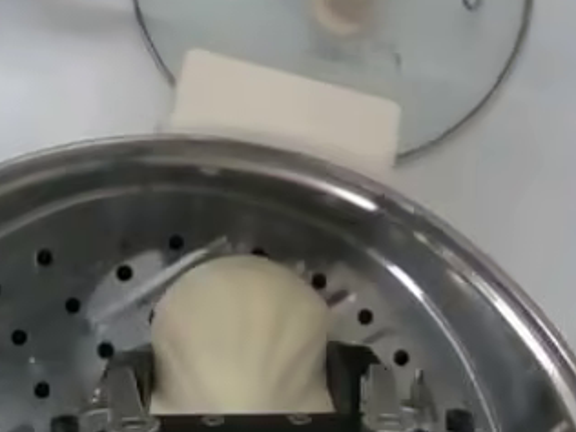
Input: Could you estimate how far the baozi at column 237, row 334 is from the camera? Tell me briefly.
Output: Maybe 22 cm.
Input: Check whether the point at column 480, row 283 lies at a greater depth than the point at column 75, row 31. Yes or no?
Output: No
Input: Tell me whether the point at column 246, row 349 is closer to the camera than the point at column 336, row 294. Yes or no?
Output: Yes
Input: depth of the point at column 126, row 33
Tell me briefly.
Output: Roughly 40 cm.
Input: Would the point at column 144, row 234 be farther from the viewpoint than the point at column 190, row 159? Yes or no?
Output: Yes
Input: Measure the straight-line distance from the point at column 480, row 283 to the baozi at column 237, row 334. Tell me briefly.
Output: Straight line: 9 cm.
